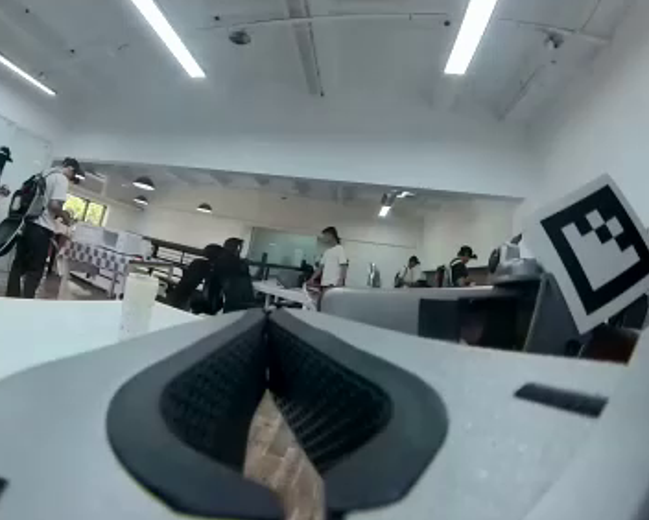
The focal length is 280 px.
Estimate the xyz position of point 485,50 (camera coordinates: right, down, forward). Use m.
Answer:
(1.854, -2.044, 2.291)

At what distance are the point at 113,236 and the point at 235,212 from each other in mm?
2608

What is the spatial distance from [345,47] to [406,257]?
404.9 centimetres

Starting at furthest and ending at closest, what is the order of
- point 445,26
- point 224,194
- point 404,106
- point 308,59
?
point 224,194 → point 404,106 → point 308,59 → point 445,26

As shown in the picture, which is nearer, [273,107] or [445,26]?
[445,26]

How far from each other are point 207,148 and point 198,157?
19.2cm

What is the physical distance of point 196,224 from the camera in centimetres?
499.0

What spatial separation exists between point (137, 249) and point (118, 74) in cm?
316.1

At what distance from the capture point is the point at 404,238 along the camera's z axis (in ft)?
18.107

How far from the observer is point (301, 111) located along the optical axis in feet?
10.995

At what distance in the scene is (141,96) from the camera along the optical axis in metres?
3.486

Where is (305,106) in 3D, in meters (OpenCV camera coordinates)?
(-0.204, -2.050, 3.343)

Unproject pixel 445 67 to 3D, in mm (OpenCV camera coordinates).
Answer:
(1110, -1535, 1950)

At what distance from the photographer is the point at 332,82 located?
3049 mm

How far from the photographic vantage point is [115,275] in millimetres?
3254

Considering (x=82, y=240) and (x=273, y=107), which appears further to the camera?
(x=273, y=107)

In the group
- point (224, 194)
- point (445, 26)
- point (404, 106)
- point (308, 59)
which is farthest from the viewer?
point (224, 194)

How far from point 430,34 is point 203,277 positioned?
3.312 m

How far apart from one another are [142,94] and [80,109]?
170.0cm

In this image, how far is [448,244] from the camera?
5232 millimetres

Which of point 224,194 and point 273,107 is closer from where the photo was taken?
point 273,107

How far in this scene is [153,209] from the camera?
16.308ft

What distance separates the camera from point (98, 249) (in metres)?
2.357
